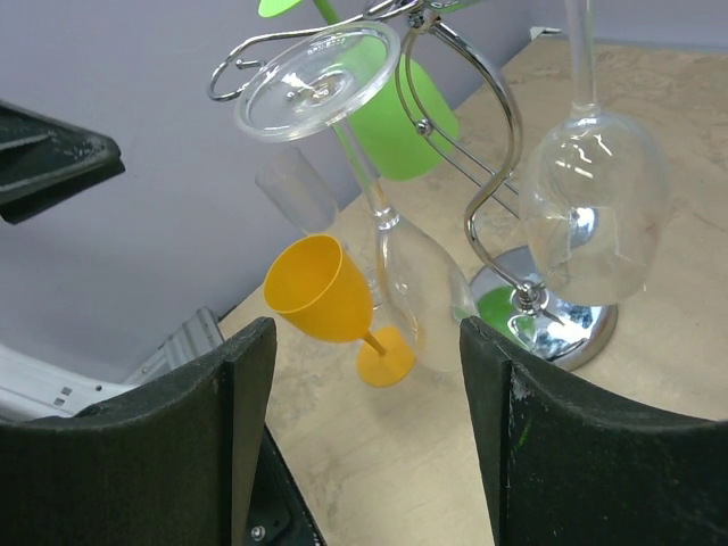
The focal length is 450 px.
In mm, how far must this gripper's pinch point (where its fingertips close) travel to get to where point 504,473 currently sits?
64

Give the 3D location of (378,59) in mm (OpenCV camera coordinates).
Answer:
(2, -78, 157)

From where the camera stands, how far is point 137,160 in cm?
57.3

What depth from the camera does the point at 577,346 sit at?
392mm

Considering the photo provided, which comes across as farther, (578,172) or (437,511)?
(437,511)

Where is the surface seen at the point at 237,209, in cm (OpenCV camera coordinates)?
(-20.2, -10.4, 67.0)

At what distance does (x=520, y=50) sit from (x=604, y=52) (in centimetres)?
19.2

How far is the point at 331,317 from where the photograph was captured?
1.247 feet

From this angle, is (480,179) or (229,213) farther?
(229,213)

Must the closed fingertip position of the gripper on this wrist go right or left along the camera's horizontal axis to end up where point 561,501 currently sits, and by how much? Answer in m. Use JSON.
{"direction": "right", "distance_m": 0.032}

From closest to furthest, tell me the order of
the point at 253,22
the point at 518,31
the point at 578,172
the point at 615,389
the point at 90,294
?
the point at 578,172 < the point at 615,389 < the point at 253,22 < the point at 90,294 < the point at 518,31

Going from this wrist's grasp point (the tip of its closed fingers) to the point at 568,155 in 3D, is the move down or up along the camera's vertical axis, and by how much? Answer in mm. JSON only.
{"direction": "up", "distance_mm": 73}

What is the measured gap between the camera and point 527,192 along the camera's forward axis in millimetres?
230

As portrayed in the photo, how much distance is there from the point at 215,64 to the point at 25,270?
362 millimetres

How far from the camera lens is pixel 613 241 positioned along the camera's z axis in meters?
0.216

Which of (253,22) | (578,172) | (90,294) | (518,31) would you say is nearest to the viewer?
(578,172)

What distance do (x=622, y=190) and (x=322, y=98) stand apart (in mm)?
141

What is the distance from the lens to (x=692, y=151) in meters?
0.473

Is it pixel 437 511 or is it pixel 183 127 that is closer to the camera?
pixel 437 511

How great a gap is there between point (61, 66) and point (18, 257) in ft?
0.796

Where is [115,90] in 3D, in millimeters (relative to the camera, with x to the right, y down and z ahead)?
(-306, -225, 527)

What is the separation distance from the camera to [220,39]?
1.821 feet

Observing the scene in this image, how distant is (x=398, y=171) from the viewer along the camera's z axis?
1.266 ft

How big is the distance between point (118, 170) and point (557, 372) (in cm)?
30.1

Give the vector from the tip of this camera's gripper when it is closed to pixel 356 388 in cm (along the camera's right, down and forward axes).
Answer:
(-1.5, 10.5, 34.7)

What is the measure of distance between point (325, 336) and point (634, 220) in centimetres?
26.3

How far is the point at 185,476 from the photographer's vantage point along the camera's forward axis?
0.078m
